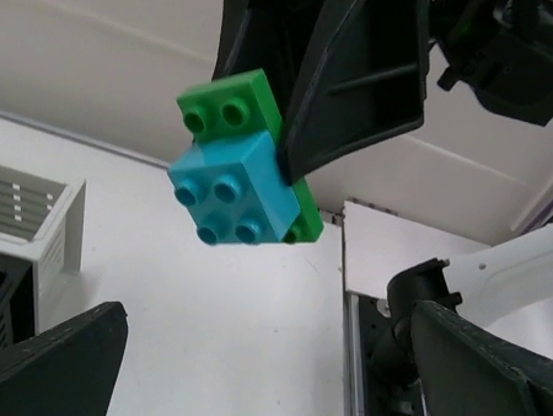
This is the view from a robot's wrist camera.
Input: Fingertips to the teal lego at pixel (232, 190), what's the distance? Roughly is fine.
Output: 0.04 m.
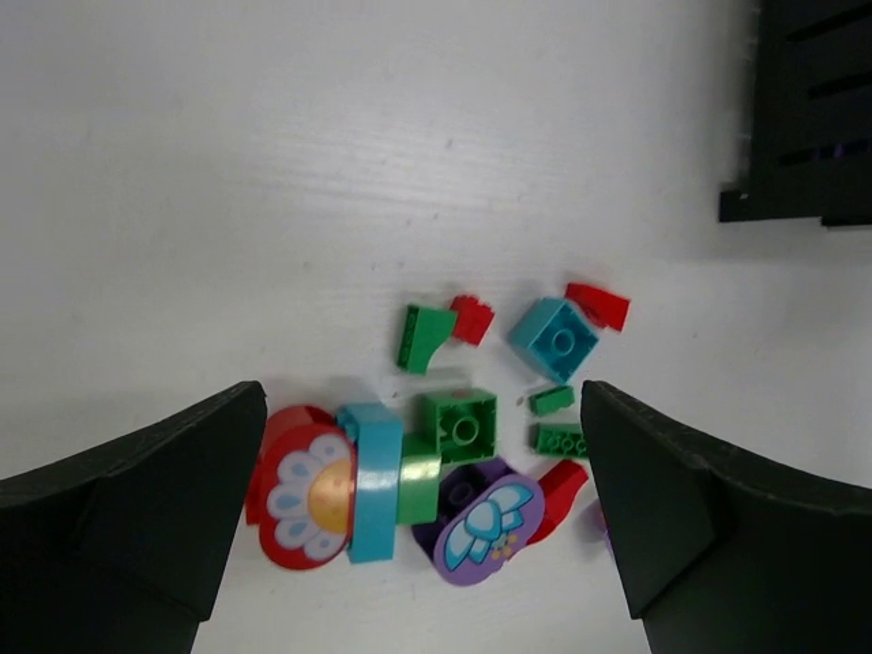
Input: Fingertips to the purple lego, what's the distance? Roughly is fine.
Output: 0.13 m.
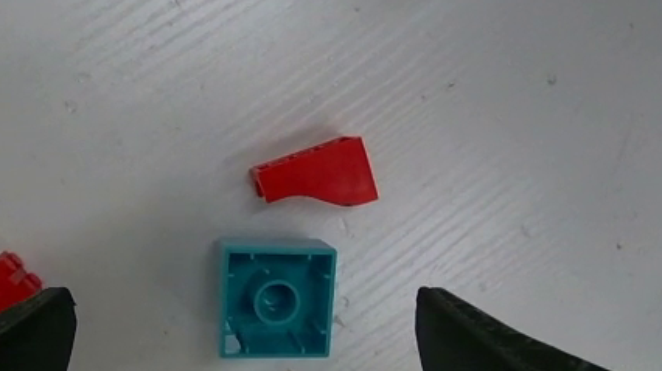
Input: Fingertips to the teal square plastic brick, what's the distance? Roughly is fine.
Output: 0.02 m.
